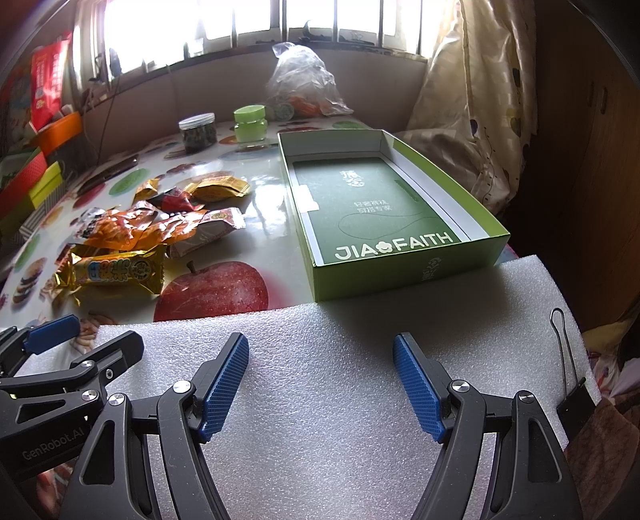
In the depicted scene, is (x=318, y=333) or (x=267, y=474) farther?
(x=318, y=333)

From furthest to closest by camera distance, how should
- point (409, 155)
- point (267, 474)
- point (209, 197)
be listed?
1. point (409, 155)
2. point (209, 197)
3. point (267, 474)

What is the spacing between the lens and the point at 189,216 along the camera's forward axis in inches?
7.23

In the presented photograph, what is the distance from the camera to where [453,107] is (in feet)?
1.735

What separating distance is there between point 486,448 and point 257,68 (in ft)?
2.604

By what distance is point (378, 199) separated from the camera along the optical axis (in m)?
0.224

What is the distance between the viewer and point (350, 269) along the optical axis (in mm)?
124

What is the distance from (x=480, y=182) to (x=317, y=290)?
596mm

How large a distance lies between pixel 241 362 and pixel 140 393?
0.068 metres

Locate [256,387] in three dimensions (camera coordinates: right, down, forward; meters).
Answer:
(-0.030, 0.055, 0.107)

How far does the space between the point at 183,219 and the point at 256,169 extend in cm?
13.9

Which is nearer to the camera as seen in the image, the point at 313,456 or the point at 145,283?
the point at 313,456

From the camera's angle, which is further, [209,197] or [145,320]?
[209,197]

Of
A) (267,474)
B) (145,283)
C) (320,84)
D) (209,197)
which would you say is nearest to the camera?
(267,474)

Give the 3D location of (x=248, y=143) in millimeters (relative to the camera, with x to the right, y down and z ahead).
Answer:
(-117, -213, 356)

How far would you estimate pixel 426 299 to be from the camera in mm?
141

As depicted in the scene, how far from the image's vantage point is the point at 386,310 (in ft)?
0.448

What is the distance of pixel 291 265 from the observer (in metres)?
0.170

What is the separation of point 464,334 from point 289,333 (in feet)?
0.328

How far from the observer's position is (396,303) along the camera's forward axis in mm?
139

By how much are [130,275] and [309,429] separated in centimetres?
15.7

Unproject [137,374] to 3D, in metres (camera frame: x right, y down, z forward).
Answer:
(-0.105, 0.059, 0.104)

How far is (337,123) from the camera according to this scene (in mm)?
452
